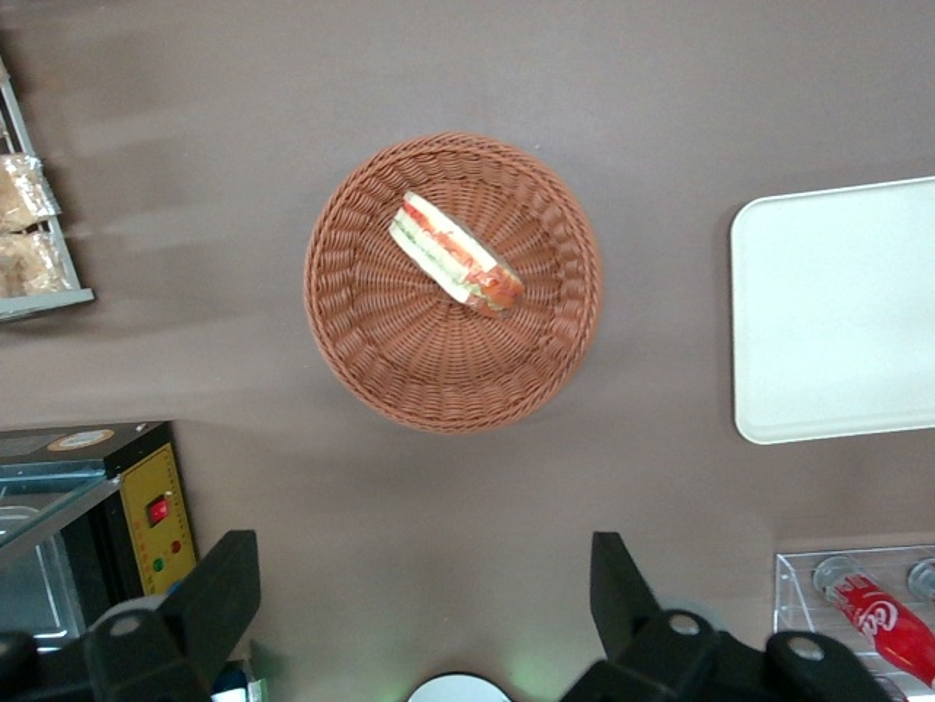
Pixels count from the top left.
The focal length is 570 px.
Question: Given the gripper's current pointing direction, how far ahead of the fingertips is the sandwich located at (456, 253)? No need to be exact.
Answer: About 35 centimetres.

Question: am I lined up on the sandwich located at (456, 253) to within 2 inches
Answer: No.

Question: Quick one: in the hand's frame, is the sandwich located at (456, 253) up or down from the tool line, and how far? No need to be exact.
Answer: Up: 9 centimetres.

